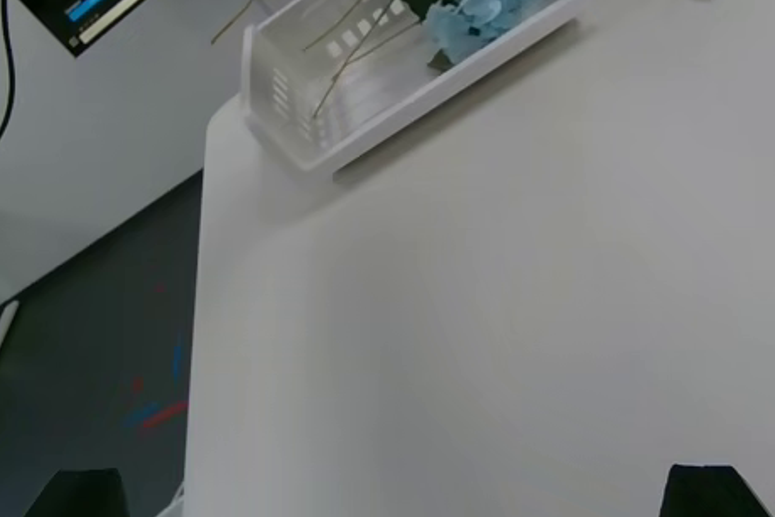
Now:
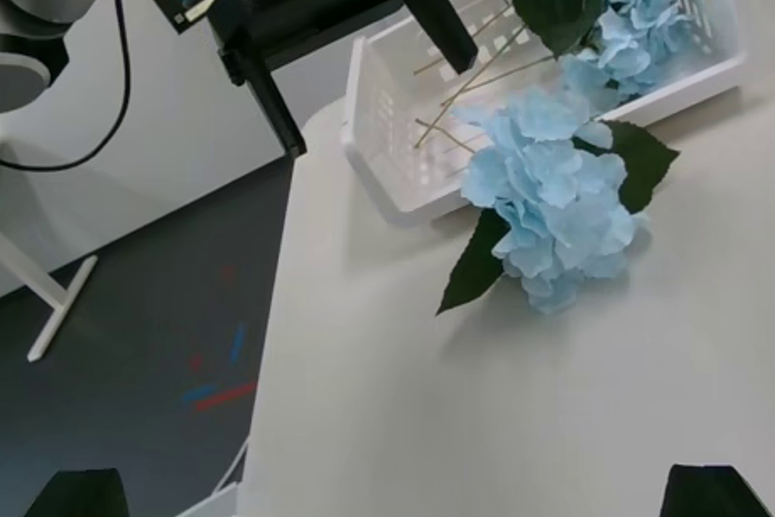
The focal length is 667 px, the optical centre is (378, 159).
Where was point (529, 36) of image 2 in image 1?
[401, 6]
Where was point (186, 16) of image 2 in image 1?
[81, 38]
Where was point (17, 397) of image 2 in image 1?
out of view
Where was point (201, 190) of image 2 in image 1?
[120, 216]
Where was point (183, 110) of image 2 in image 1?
[90, 138]
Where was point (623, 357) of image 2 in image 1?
[500, 248]
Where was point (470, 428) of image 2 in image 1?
[381, 333]
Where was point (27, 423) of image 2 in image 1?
out of view
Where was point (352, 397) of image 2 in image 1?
[278, 336]
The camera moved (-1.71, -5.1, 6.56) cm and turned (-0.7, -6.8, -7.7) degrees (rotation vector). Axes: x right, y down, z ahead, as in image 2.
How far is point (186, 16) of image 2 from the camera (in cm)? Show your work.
Same point in image 1: (81, 38)
Lens distortion: small
Corrected for the turn = (81, 38) rotated by (0.7, 6.8, 7.7) degrees = (189, 3)
Shift in y = 3 - 16 = -13 px
Pixels from centre = 3 - 159 = -156 px
Depth = (focal length * move down - pixels from centre * move ahead) / shift = (667 * (-5.1) - (-156) * 6.56) / (-13) = (-3401.7 - (-1023.36)) / (-13) = -2378.34 / (-13) = 182.9 cm
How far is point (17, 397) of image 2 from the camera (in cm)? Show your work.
Same point in image 1: out of view, so can't triangulate
Estimated depth: about 249.9 cm
